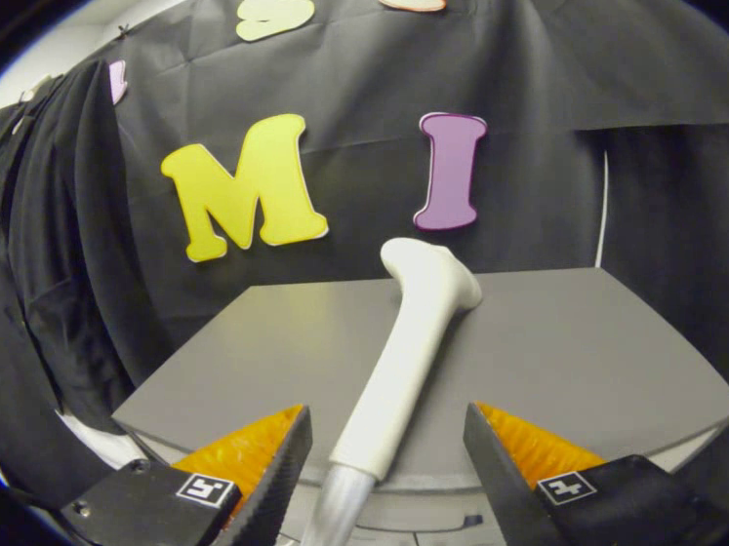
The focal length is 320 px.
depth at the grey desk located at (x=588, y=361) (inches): 7.2
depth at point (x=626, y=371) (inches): 6.2
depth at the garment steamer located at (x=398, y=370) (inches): 6.6
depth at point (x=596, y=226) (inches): 20.8
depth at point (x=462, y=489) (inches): 4.7
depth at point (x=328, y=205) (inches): 25.7
